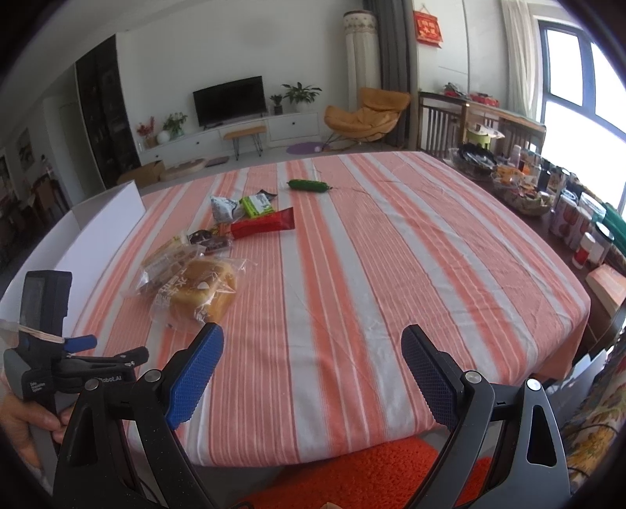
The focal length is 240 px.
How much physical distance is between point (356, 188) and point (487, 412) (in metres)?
0.501

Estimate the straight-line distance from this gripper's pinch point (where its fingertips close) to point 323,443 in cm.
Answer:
12.3

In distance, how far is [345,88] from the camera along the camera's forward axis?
7.924 feet

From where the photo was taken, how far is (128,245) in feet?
1.403

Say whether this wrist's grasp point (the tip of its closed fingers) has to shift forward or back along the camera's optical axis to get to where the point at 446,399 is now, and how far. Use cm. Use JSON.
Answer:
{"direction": "back", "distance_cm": 6.7}

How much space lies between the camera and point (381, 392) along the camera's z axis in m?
0.190

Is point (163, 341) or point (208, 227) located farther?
point (208, 227)

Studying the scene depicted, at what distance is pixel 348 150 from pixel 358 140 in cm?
33.1

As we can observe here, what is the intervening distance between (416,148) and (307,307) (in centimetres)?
254.9

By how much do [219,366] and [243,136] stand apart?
279.2cm

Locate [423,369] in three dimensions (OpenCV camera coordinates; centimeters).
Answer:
(4.7, 4.5, 8.4)

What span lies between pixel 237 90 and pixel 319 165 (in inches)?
100.01

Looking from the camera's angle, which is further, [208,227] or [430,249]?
[208,227]

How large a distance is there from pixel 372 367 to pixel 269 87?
10.030ft

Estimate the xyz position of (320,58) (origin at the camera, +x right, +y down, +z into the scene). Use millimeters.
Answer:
(130, -2401, 2150)

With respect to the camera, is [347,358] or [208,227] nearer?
[347,358]

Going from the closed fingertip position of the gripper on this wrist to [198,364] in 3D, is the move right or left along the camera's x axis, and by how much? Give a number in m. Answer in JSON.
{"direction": "left", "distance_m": 0.045}

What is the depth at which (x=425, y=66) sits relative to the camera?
1609 millimetres

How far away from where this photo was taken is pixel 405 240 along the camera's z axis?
1.156ft

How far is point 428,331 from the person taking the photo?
23.2 cm

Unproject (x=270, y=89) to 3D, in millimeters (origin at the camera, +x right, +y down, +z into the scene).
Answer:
(-469, -2022, 2337)

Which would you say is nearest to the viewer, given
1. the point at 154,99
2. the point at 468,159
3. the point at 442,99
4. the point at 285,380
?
the point at 285,380

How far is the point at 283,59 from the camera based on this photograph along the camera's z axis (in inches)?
83.33

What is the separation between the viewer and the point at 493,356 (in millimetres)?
190

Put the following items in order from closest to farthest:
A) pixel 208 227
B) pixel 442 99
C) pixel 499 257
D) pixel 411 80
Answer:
pixel 499 257
pixel 208 227
pixel 442 99
pixel 411 80

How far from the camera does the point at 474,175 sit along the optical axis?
68.1 centimetres

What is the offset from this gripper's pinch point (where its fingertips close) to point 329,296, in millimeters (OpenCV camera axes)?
(23, 8, 157)
